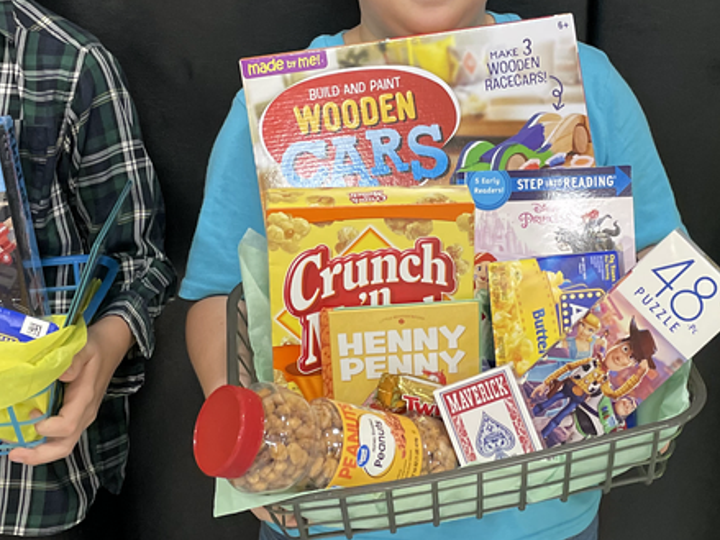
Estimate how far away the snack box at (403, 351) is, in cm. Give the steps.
Opposite edges: (322, 358), (478, 348)
Real size ~ 16.1 cm
Apparent size = sqrt((478 - 322)**2 + (358 - 348)**2) = 156 px
Focal length ~ 1120 px
Distance = focal length * real size / apparent size = 1120 * 16.1 / 156 = 115.6 cm
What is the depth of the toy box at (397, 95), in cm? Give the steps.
Opposite edges: (252, 137), (584, 92)
Real size ~ 36.7 cm
Apparent size = sqrt((584 - 252)**2 + (137 - 92)**2) = 335 px
Distance = focal length * real size / apparent size = 1120 * 36.7 / 335 = 122.7 cm
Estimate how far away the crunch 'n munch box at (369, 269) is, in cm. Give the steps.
Opposite edges: (269, 287), (474, 287)
Real size ~ 21.6 cm
Apparent size = 474 - 269 = 205 px
Distance = focal length * real size / apparent size = 1120 * 21.6 / 205 = 118.0 cm
